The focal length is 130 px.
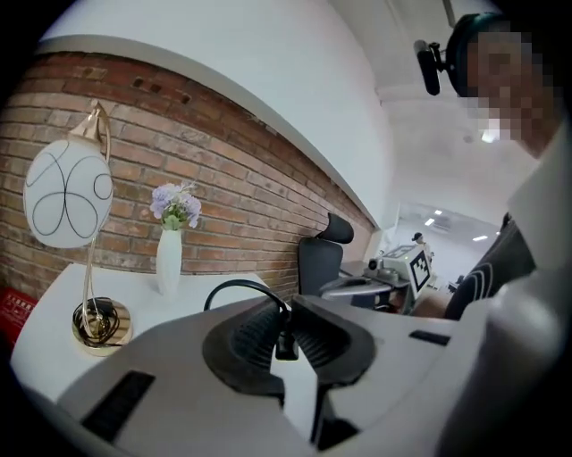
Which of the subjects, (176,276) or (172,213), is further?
(176,276)

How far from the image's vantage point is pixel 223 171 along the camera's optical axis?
1.535ft

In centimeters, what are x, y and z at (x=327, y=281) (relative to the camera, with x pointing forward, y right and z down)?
(90.2, 29.8, 37.7)

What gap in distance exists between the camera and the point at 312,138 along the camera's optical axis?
1.749 ft

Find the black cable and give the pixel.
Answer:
(236, 283)

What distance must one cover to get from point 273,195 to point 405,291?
0.613 m

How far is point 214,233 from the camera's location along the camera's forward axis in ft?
1.656

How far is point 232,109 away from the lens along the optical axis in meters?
0.404

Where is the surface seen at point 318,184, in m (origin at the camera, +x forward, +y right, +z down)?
(0.859, 0.219, -0.297)

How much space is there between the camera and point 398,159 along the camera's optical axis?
2106 millimetres

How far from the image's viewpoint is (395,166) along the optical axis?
2.146 m

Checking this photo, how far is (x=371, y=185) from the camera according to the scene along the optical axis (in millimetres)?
1240

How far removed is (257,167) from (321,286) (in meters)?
0.803

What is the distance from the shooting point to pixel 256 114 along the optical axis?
423 mm

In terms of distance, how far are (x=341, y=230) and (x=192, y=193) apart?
2.680 feet

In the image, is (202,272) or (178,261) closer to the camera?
(178,261)

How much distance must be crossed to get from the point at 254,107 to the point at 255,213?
17.07 inches

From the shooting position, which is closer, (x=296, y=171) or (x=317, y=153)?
(x=317, y=153)
